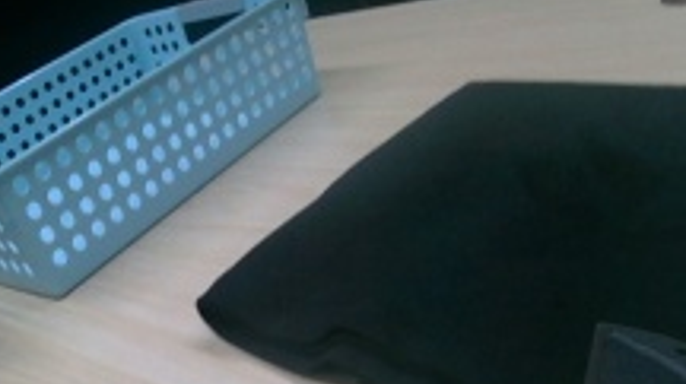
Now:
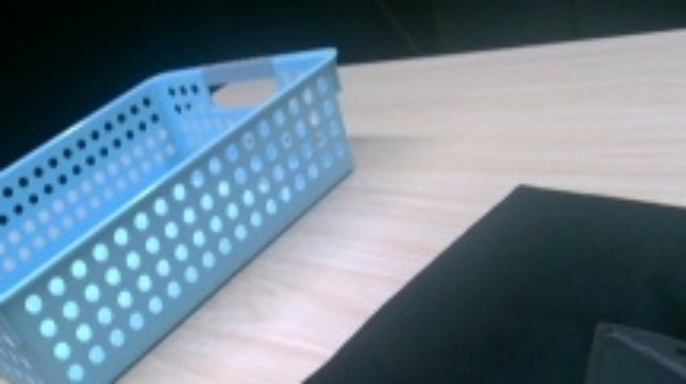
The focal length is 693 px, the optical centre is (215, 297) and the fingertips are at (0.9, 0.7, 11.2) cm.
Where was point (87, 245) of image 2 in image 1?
[71, 134]
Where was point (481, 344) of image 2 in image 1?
[429, 188]
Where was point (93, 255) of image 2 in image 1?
[77, 145]
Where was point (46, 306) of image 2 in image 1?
[32, 188]
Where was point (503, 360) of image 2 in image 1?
[448, 197]
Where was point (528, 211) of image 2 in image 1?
[475, 97]
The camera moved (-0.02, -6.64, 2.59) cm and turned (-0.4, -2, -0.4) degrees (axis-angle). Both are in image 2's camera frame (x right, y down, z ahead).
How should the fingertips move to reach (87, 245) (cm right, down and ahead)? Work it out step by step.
Match in image 1: (71, 134)
Lens distortion: small
Corrected for the turn = (71, 134) rotated by (0.4, 2, 0.4) degrees = (97, 129)
Parallax in y = 129 - 245 = -116 px
Pixels from centre = 129 - 297 = -168 px
Depth = (focal length · move down - pixels from centre · move ahead) / parallax = (693 · (-6.64) - (-168) · 2.59) / (-116) = (-4601.52 - (-435.12)) / (-116) = -4166.4 / (-116) = 35.9 cm
Right of the camera = (x - centre x) · depth / focal length = (87 - 215) · 35.9 / 693 = -6.6 cm
Down from the camera = (y - centre y) · depth / focal length = (245 - 297) · 35.9 / 693 = -2.7 cm
Offset = (right, down, depth) - fingertips = (-6.6, -2.7, 35.9) - (0.9, 0.7, 11.2) = (-7.5, -3.4, 24.7) cm
Between the fingers? no
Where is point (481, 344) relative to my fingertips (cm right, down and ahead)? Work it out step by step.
Match in image 1: (429, 188)
Lens distortion: small
Corrected for the turn = (429, 188) rotated by (0.4, 2, 0.4) degrees = (457, 183)
Parallax in y = 183 - 344 = -161 px
Pixels from centre = 183 - 297 = -114 px
Depth = (focal length · move down - pixels from centre · move ahead) / parallax = (693 · (-6.64) - (-114) · 2.59) / (-161) = (-4601.52 - (-295.26)) / (-161) = -4306.26 / (-161) = 26.7 cm
Right of the camera = (x - centre x) · depth / focal length = (481 - 215) · 26.7 / 693 = 10.2 cm
Down from the camera = (y - centre y) · depth / focal length = (344 - 297) · 26.7 / 693 = 1.8 cm
Offset = (right, down, depth) - fingertips = (10.2, 1.8, 26.7) - (0.9, 0.7, 11.2) = (9.3, 1.1, 15.5) cm
Between the fingers? no
